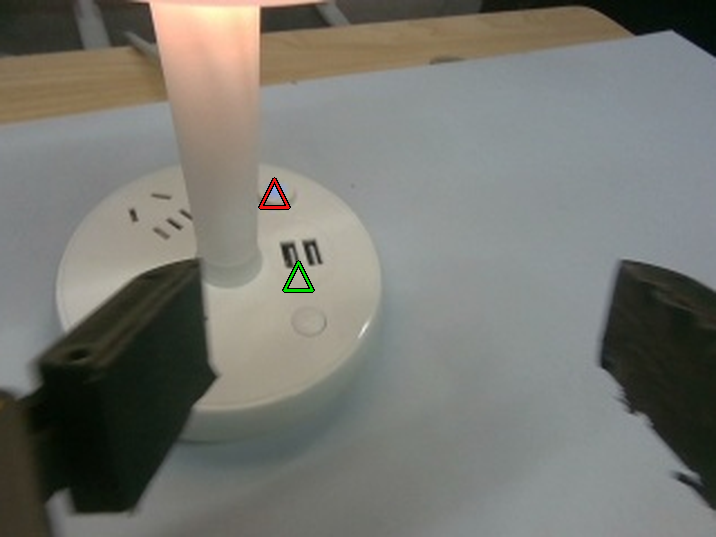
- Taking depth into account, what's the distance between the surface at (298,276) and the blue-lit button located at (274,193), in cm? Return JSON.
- {"answer_cm": 4.1}
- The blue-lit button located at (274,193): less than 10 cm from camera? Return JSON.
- {"answer": false}
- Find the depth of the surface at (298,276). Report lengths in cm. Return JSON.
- {"answer_cm": 18.0}
